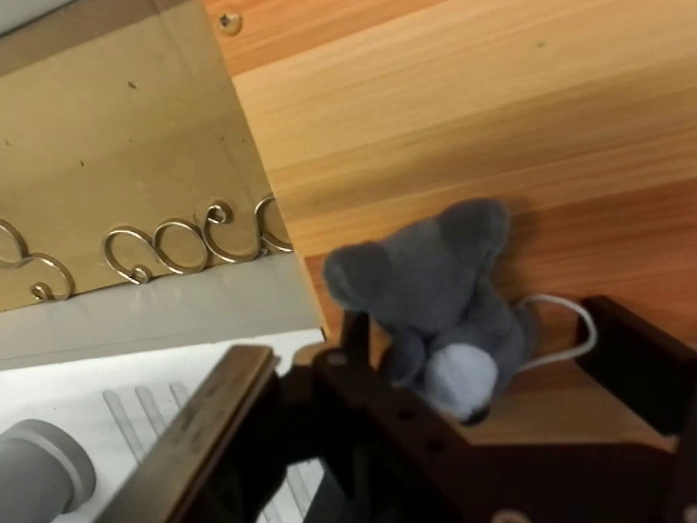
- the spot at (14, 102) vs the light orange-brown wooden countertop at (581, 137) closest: light orange-brown wooden countertop at (581, 137)
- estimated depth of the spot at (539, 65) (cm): 13.8
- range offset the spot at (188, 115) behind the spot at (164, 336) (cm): 4.0
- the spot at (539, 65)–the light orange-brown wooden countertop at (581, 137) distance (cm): 2.3
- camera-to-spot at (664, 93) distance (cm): 13.1
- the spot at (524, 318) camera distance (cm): 16.3
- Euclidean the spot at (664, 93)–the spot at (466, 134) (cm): 5.2
